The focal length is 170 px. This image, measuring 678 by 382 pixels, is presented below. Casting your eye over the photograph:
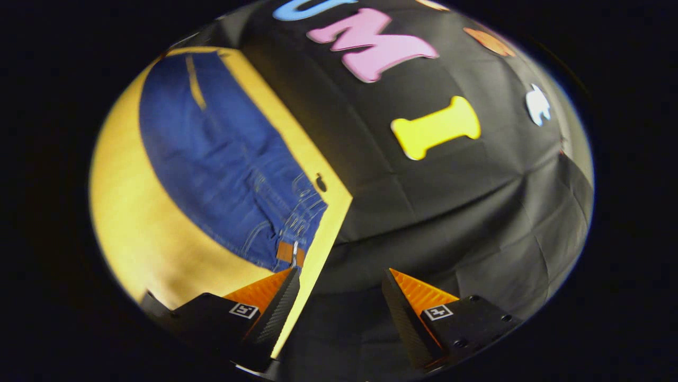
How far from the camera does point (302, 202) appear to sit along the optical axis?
413mm

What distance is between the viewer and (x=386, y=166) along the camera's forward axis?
0.594m

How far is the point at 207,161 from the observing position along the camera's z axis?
0.228 meters

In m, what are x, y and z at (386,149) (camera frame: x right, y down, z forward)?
(0.160, -0.179, 0.550)

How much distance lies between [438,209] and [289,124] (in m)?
0.723

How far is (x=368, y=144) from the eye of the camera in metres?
0.558

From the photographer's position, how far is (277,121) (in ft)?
1.604

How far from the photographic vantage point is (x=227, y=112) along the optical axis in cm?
30.1

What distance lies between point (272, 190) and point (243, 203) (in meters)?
0.085

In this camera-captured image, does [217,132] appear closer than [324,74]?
Yes

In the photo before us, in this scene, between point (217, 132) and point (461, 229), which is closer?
point (217, 132)

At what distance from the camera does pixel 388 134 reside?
0.511 meters

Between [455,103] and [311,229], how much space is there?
601 millimetres

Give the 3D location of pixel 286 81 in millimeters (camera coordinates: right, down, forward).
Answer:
(-195, -472, 473)

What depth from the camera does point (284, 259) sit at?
0.835 feet

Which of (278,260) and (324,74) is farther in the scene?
(324,74)

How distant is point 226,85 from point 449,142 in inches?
28.82

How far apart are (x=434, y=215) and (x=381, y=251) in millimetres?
313

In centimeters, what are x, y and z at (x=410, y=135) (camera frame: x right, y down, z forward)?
(23.0, -22.1, 48.6)

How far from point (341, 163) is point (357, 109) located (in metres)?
0.243

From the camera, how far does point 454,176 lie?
21.51 inches

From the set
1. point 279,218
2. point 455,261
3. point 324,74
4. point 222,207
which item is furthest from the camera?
point 455,261

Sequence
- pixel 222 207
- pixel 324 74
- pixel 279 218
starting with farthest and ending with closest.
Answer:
pixel 324 74
pixel 279 218
pixel 222 207
